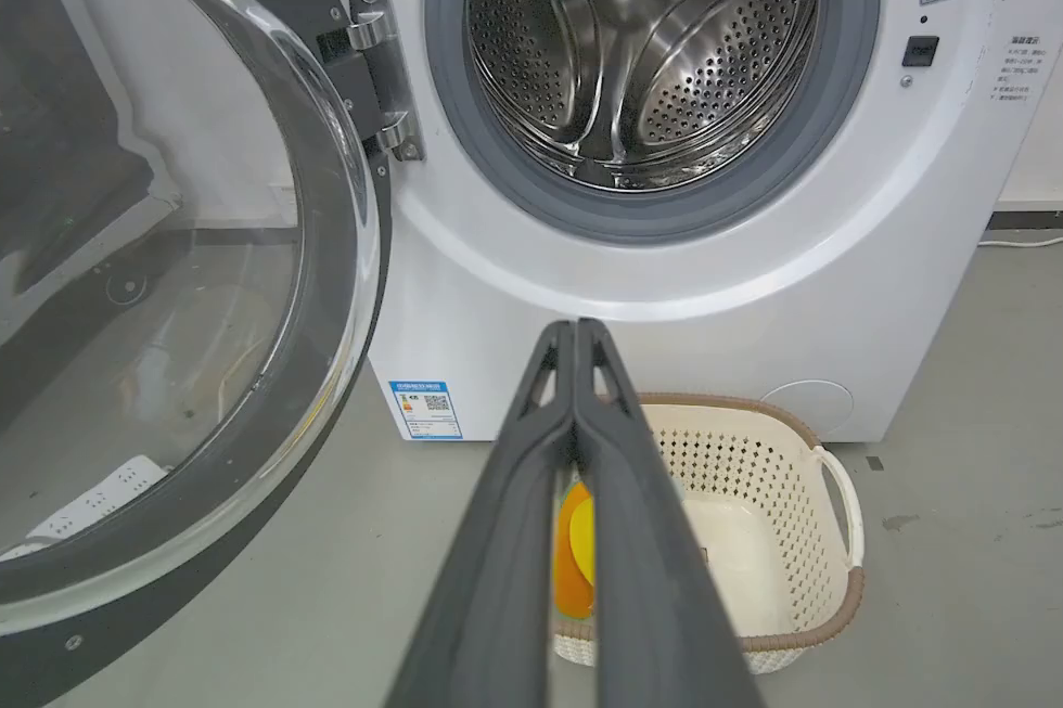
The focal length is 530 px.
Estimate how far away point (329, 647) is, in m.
0.532
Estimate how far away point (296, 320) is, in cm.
35.1
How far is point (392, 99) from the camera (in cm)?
42.1
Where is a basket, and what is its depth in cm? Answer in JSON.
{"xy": [745, 457], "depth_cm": 58.2}
